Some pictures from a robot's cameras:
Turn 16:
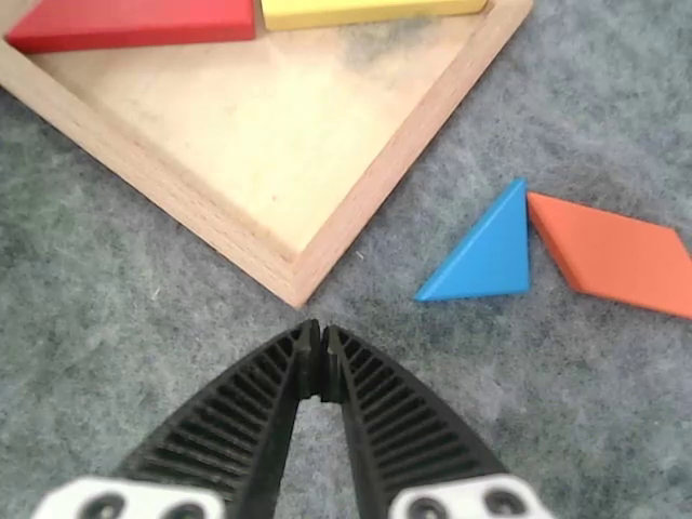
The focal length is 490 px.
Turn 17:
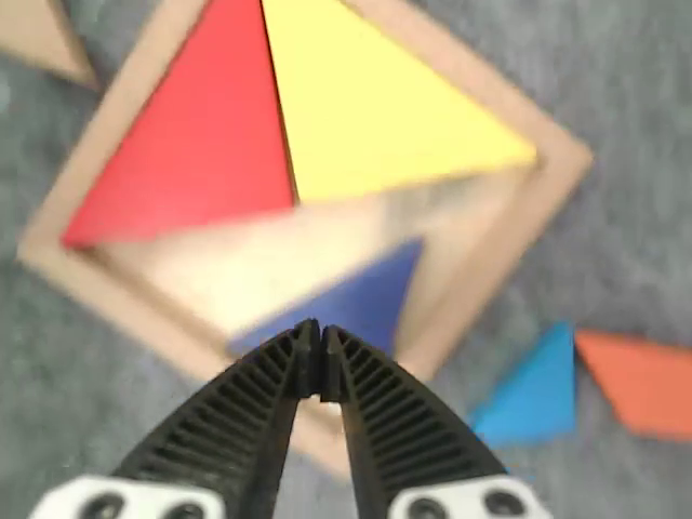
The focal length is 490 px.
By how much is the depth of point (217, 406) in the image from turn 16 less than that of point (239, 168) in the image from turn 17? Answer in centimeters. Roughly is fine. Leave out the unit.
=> 5
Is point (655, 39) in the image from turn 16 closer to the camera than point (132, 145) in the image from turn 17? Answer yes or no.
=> no
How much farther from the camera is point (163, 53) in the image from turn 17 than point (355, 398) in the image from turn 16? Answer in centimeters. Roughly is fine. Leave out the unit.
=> 4
